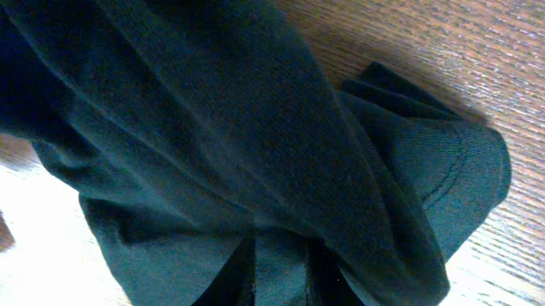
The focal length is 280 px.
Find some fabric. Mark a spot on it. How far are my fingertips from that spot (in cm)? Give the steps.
Where the fingertips would meet: pixel (269, 253), depth ≈ 9.5 cm
Fabric: pixel (281, 190), depth ≈ 7.4 cm
Forward = object depth - fingertip depth = 7.4 - 9.5 = -2.1 cm
Right of the fingertips ≈ 0.3 cm
Down from the fingertips ≈ -2.4 cm
Total distance = √(forward² + right² + down²) = √((-2.1)² + 0.3² + (-2.4)²) = 3.2 cm
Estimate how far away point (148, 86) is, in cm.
9.0
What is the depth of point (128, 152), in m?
0.102
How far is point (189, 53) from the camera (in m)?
0.080
